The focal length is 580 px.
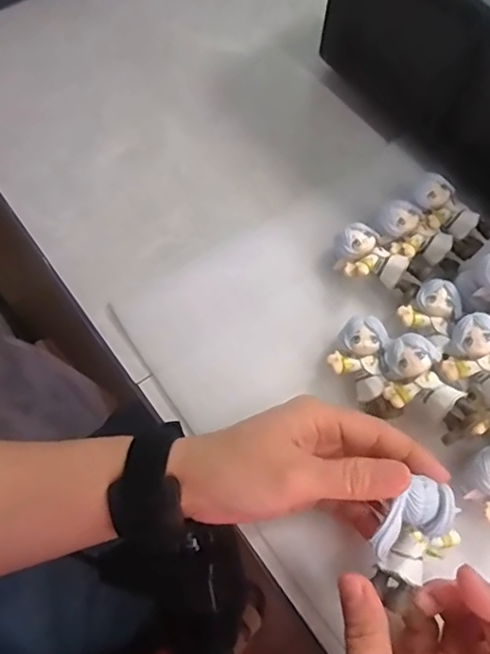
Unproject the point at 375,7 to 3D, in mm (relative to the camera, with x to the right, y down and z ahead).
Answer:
(88, -217, 394)

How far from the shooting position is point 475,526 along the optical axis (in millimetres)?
318

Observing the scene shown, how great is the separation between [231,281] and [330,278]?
0.217 feet

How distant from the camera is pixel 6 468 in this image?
30.2 centimetres

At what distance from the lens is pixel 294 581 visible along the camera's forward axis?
303 mm

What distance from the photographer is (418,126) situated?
0.422 metres

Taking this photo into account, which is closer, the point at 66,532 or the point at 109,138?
the point at 66,532

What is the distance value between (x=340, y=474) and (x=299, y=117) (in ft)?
0.968

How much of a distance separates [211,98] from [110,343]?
0.216 meters

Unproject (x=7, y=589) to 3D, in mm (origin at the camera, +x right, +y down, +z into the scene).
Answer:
(-196, 216, 473)

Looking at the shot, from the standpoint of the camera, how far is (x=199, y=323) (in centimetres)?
36.5

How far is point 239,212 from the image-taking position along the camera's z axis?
40.7cm

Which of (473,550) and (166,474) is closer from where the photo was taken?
(166,474)

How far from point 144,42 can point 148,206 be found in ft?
0.548

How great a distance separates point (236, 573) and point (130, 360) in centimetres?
35.8

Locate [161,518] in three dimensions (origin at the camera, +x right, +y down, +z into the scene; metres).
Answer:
(-0.042, 0.096, 0.287)

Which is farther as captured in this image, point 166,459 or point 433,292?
point 433,292

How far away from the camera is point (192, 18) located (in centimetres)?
48.8

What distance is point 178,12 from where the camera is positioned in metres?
0.494

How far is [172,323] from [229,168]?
134 millimetres

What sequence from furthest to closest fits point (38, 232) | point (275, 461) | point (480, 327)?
point (38, 232) > point (480, 327) > point (275, 461)

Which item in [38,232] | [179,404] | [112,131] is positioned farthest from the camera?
[112,131]

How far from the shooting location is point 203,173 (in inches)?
16.62
